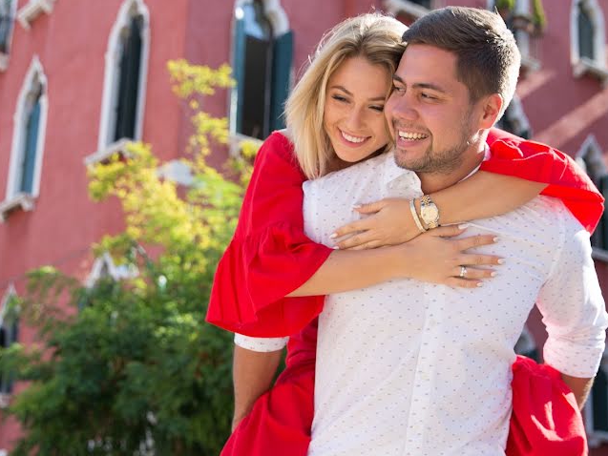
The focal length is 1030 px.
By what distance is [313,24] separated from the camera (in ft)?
38.0

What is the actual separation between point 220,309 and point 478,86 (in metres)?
0.72

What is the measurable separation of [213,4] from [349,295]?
8.90 m

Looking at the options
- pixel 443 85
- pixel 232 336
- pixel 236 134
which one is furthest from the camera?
pixel 236 134

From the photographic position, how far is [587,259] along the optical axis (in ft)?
7.49

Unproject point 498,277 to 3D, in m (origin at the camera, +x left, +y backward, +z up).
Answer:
(-0.40, -2.16, -0.10)

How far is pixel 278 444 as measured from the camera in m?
2.16

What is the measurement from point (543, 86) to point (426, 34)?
12589mm

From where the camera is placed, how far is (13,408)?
745 centimetres

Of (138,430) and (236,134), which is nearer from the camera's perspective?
(138,430)

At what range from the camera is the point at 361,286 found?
2.12 meters

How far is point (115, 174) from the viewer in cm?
860

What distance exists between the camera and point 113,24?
1177 cm

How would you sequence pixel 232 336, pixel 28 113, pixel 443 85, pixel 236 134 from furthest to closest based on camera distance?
pixel 28 113 > pixel 236 134 > pixel 232 336 > pixel 443 85

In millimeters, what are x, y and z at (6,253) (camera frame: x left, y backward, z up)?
(3879, -13208, -331)

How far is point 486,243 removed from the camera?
219 centimetres

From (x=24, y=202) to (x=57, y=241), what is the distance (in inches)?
42.4

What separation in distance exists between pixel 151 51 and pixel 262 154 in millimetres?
8748

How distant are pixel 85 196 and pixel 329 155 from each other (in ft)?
30.6

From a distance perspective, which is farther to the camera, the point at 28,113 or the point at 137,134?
the point at 28,113

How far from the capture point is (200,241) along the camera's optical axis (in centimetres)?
797

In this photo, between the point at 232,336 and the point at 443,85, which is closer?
the point at 443,85

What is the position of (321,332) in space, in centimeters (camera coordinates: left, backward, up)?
(-4, -224, -23)
